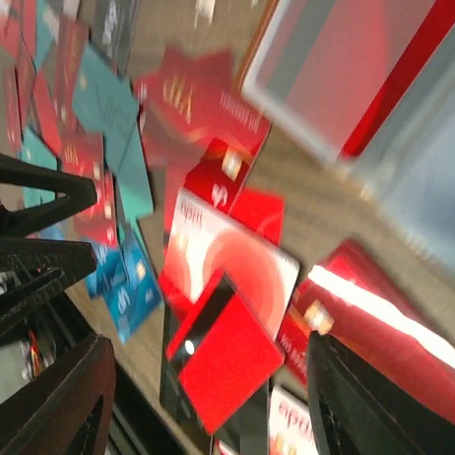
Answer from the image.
Please find the distance between the card holder at pixel (452, 179) and the gripper's fingertips. Use metres.
about 0.085 m
